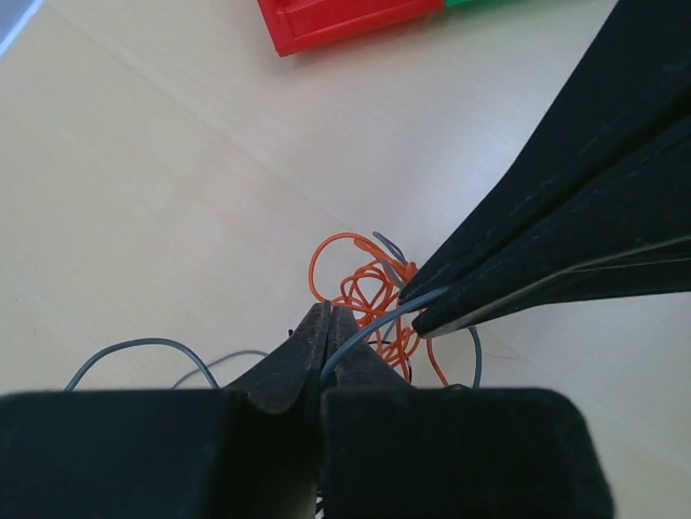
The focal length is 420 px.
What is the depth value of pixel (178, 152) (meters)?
0.331 metres
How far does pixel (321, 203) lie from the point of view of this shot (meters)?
0.306 metres
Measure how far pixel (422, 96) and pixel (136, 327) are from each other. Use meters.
0.273 metres
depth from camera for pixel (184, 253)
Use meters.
0.320 metres
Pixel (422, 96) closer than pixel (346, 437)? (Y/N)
N
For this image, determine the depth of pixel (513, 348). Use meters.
0.273 metres
